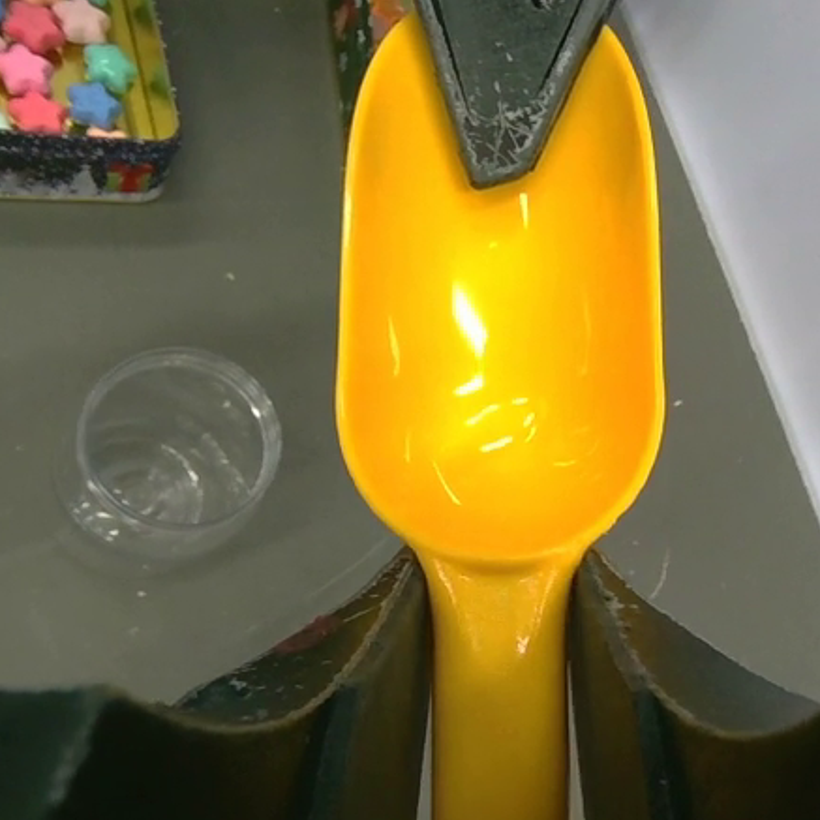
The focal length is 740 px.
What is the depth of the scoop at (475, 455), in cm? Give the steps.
True span ≈ 5.3 cm
Endpoints: (344, 455), (653, 455)
Span in the image = 653 − 344 = 309 px
Distance from the camera = focal length × true span ÷ span in the image = 740 × 5.3 ÷ 309 = 12.7 cm
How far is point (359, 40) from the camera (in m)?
0.428
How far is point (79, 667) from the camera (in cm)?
31.5
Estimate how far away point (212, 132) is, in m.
0.404
